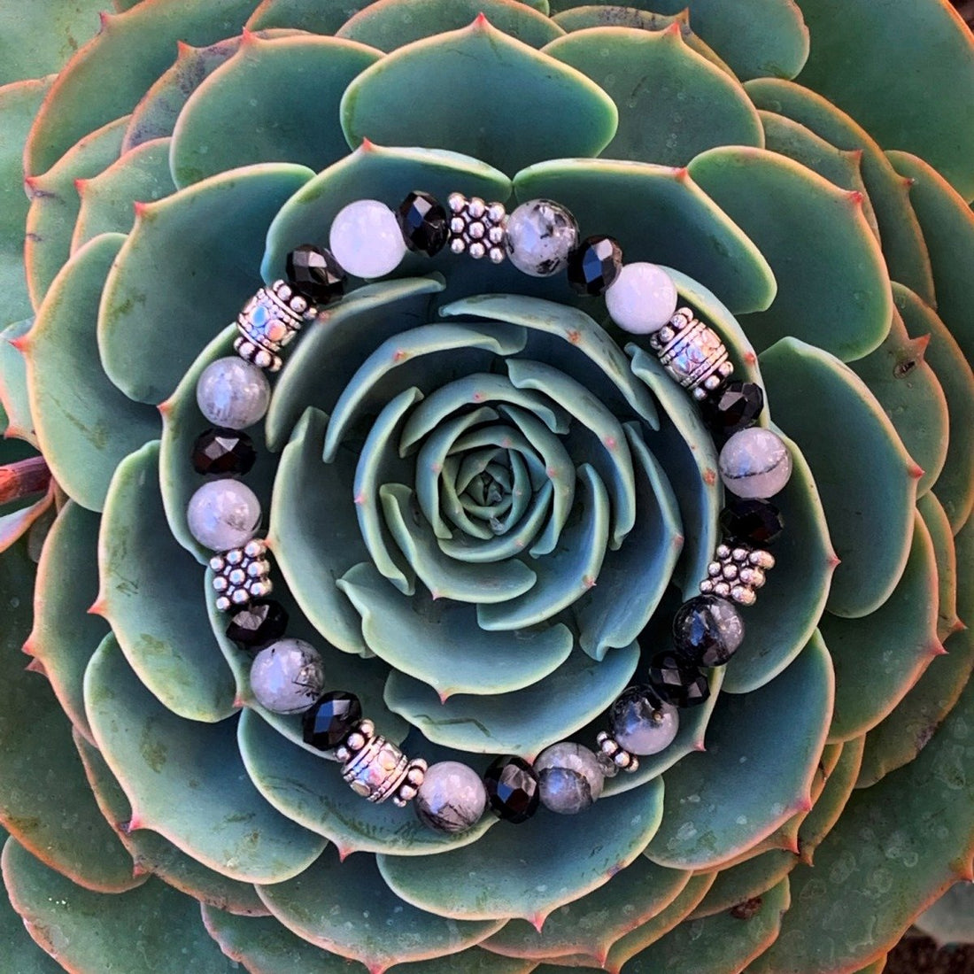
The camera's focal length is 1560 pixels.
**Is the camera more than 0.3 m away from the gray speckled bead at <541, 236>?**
no

